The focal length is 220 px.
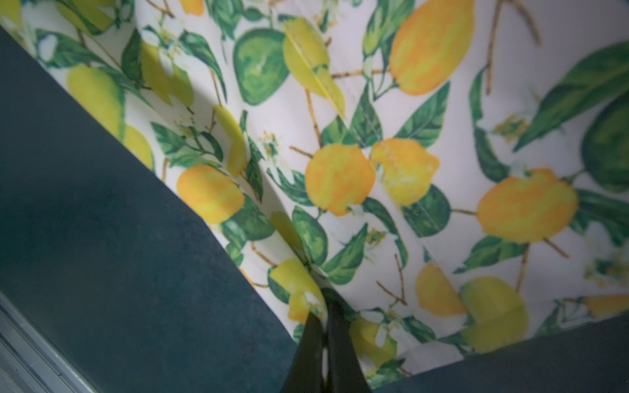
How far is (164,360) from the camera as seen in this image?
13.8 centimetres

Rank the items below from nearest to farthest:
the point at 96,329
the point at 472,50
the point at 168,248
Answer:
the point at 472,50 → the point at 168,248 → the point at 96,329

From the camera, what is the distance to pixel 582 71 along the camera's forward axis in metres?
0.056

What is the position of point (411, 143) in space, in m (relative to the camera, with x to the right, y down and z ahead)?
(0.028, -0.014, 0.069)

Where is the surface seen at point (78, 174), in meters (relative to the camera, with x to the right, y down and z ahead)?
(-0.149, -0.009, 0.134)

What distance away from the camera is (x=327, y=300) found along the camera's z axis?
0.095m

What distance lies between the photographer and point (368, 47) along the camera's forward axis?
0.213 ft

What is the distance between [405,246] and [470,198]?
1.07 inches

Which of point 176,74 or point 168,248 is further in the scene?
point 168,248

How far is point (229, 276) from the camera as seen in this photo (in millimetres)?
113

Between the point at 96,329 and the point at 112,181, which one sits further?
the point at 96,329

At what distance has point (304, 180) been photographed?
85mm

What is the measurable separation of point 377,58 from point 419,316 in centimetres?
9.0

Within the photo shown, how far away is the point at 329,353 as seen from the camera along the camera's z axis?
0.237 ft

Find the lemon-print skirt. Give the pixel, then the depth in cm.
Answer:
(374,171), 7.6 cm

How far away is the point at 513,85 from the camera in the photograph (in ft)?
0.195

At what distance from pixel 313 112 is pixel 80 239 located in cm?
17.8

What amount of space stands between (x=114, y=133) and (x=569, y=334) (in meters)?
0.175
